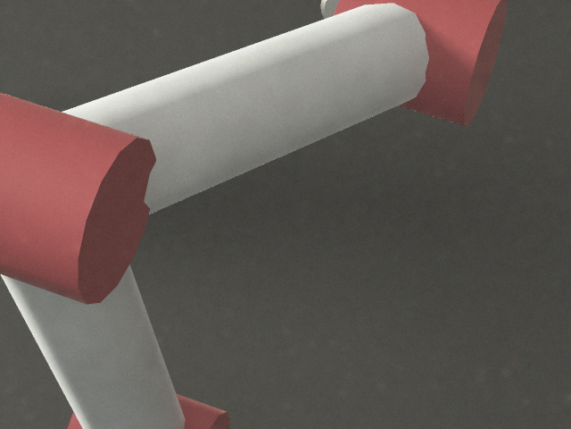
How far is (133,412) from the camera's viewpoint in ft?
1.88

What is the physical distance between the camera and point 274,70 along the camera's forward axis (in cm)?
51.3

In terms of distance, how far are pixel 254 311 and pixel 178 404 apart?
19.9 centimetres

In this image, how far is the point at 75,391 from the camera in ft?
1.81

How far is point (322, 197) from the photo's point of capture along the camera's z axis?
0.87 metres

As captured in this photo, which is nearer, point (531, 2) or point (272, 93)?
point (272, 93)

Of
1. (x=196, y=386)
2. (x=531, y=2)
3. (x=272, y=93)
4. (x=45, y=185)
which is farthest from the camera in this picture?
(x=531, y=2)

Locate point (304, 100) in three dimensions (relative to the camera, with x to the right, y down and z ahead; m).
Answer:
(0.007, -0.039, 0.518)

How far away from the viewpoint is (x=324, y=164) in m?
0.88

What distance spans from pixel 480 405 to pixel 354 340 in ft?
0.25

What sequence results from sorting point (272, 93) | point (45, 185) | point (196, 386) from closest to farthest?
point (45, 185) → point (272, 93) → point (196, 386)

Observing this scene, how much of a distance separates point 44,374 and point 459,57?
0.33 m

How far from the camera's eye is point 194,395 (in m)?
0.79

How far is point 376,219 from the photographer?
85.8 centimetres

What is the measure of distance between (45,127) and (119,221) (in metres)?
0.04

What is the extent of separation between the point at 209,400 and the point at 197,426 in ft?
0.48

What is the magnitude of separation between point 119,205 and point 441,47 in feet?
0.55

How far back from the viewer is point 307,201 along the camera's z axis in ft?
2.84

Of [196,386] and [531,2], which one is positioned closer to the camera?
[196,386]

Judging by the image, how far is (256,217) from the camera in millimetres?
858

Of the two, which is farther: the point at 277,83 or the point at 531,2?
the point at 531,2

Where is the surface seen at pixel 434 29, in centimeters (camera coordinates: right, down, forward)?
(5.6, -6.9, 56.6)

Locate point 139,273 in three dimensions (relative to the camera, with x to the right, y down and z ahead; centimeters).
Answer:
(-8.0, 3.2, 83.5)
